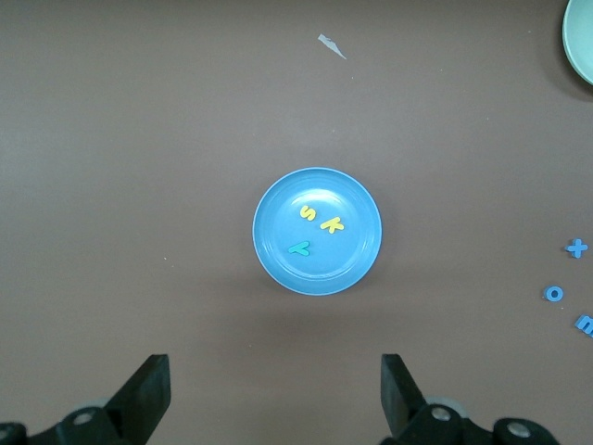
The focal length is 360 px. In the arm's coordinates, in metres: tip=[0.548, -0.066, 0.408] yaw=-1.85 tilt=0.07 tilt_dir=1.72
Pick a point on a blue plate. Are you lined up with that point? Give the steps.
Blue plate: pixel (316, 220)
Spot straight below the gripper: (310, 235)
Offset right in the image ~ 0.011 m
Offset up in the image ~ 0.024 m
Image right, in the arm's axes = (cos(yaw), sin(yaw)) = (cos(-1.85), sin(-1.85)) = (-0.276, -0.961)
Image up, in the arm's axes = (-sin(yaw), cos(yaw)) = (0.961, -0.276)
Move = offset right * image right + offset up * image up = 0.011 * (-0.276, -0.961) + 0.024 * (0.961, -0.276) = (0.020, -0.017) m
New position = tip + move = (0.548, -0.066) + (0.020, -0.017) = (0.568, -0.083) m
Length of the move = sqrt(0.020**2 + (-0.017)**2) = 0.026 m
Lined up (within 0.02 m)? 0.026 >= 0.02, so no
